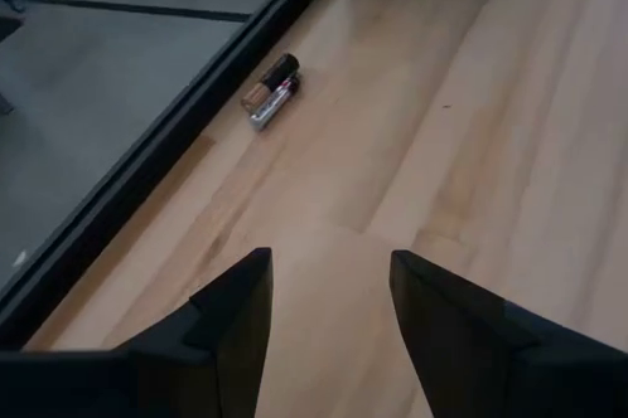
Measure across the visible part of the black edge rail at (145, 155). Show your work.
True size ≈ 2.5 cm
Endpoints: (133, 144), (165, 173)
Size in pixels = √((165 − 133)² + (173 − 144)²) = 43 px
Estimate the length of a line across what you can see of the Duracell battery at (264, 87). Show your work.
True size ≈ 4.6 cm
Endpoints: (244, 108), (294, 58)
Size in pixels = √((294 − 244)² + (108 − 58)²) = 71 px
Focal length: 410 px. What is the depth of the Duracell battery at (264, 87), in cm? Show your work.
Distance = focal length × true size ÷ size in pixels = 410 × 4.6 ÷ 71 = 26.6 cm
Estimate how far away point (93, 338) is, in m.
0.201
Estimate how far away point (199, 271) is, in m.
0.207
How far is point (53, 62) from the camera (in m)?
2.320
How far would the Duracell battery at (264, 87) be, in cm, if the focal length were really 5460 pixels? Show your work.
Distance = focal length × true size ÷ size in pixels = 5460 × 4.6 ÷ 71 = 353.7 cm
